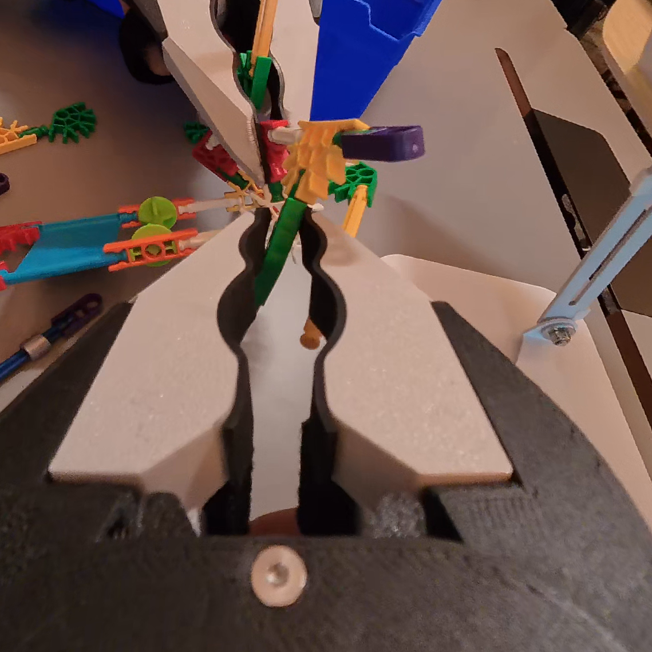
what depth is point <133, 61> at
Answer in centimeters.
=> Looks like 19.5 centimeters.
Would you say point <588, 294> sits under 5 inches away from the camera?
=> No.
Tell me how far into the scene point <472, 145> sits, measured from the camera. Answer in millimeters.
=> It's 415 millimeters away.
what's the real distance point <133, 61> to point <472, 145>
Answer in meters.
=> approx 0.317 meters
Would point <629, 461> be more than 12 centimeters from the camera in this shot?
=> Yes.
